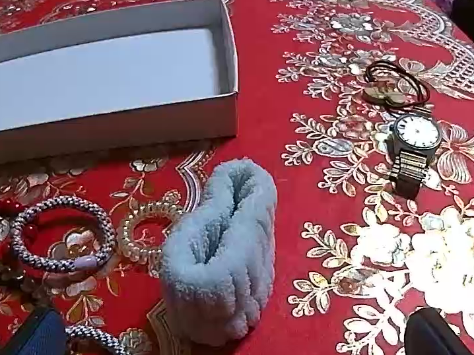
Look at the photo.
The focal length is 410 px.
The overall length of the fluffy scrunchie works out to 8.4 cm.
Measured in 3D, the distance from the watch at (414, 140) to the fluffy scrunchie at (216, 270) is 17.4 cm.
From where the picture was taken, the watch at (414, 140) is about 24.7 cm away.
